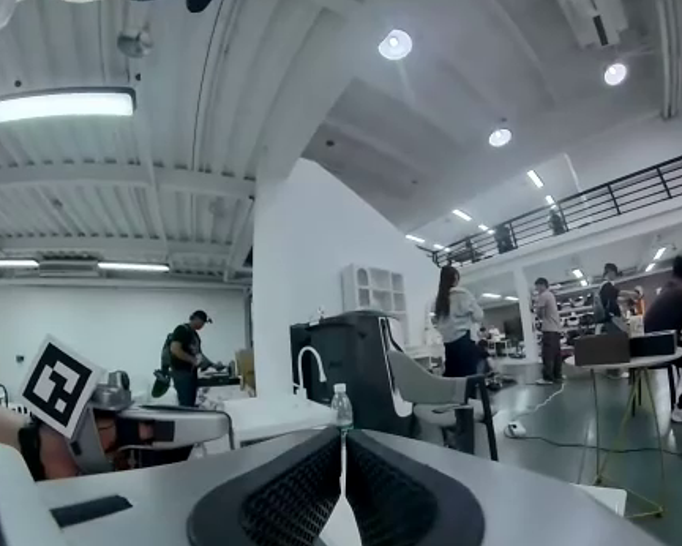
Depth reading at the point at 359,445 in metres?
0.08 m
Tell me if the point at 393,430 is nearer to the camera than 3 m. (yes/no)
yes
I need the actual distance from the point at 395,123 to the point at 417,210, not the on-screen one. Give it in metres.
2.62 m
